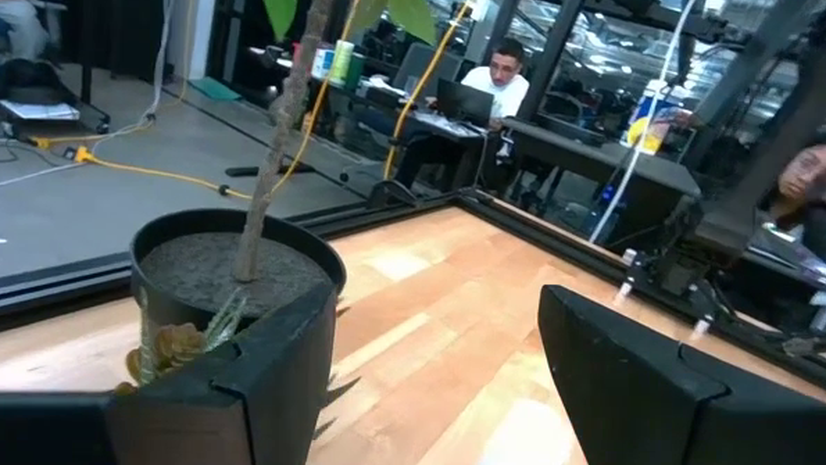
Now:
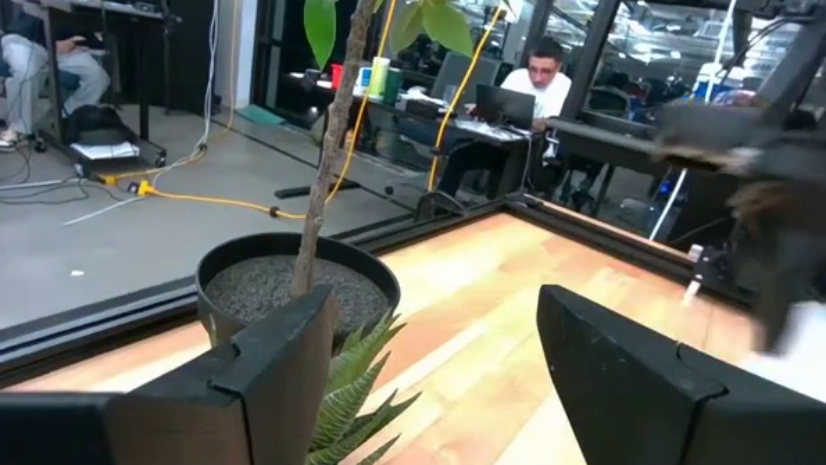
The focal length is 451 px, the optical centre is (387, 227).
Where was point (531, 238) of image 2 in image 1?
[479, 232]
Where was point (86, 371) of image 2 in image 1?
[2, 344]
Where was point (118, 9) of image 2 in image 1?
out of view
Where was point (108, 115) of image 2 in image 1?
[44, 73]
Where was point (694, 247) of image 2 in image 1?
[628, 252]
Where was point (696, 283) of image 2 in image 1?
[628, 285]
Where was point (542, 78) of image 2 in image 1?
[502, 75]
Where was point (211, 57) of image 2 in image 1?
[165, 22]
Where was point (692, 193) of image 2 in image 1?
[630, 201]
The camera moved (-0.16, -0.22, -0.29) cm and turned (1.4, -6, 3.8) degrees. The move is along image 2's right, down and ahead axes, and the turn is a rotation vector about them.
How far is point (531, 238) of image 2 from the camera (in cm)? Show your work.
In image 1: (479, 232)
Lens distortion: small
With the camera's turn undone = (479, 232) rotated by (-1.4, 6, -3.8) degrees = (530, 235)
Shift in y = 235 − 238 = -3 px, too small to triangulate
Depth ≈ 68.5 cm
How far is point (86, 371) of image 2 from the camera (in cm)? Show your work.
In image 1: (2, 344)
Lens distortion: small
With the camera's turn undone = (2, 344) rotated by (-1.4, 6, -3.8) degrees = (83, 368)
Shift in x = 83 − 86 = -3 px, too small to triangulate
Depth ≈ 29.0 cm
